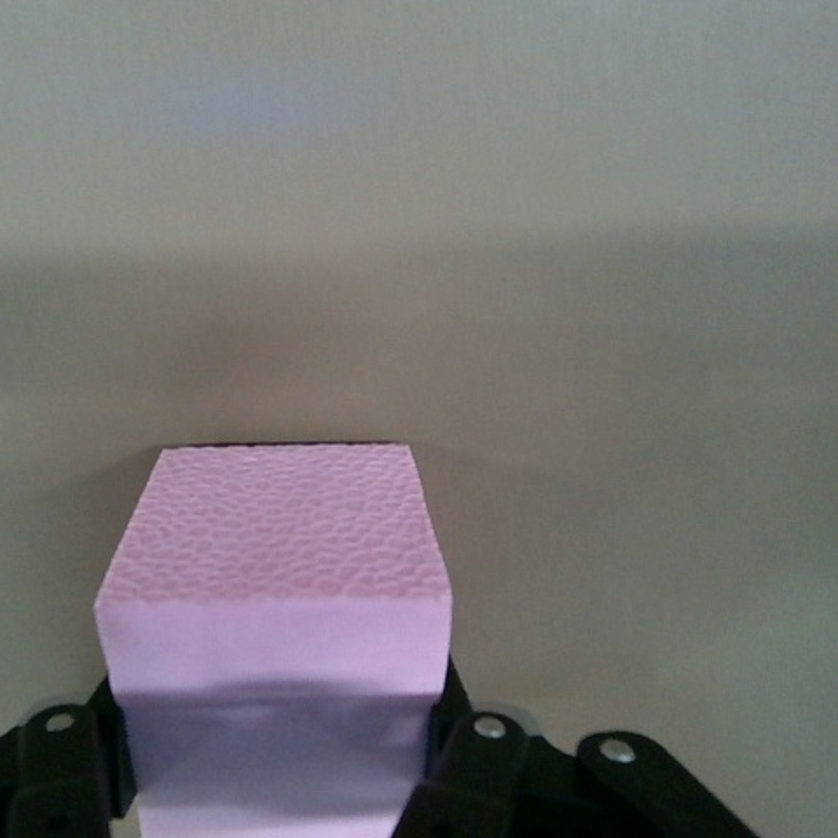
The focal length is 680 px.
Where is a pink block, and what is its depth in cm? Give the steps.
Location: (276, 601)
Endpoints: (102, 640), (447, 640)
Size in the image = 447 - 102 = 345 px
Real size ~ 5.6 cm
Distance from the camera = focal length * real size / size in the image = 680 * 5.6 / 345 = 11.0 cm
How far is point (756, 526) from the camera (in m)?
0.176
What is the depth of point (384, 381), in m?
0.157
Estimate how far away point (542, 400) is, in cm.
16.0
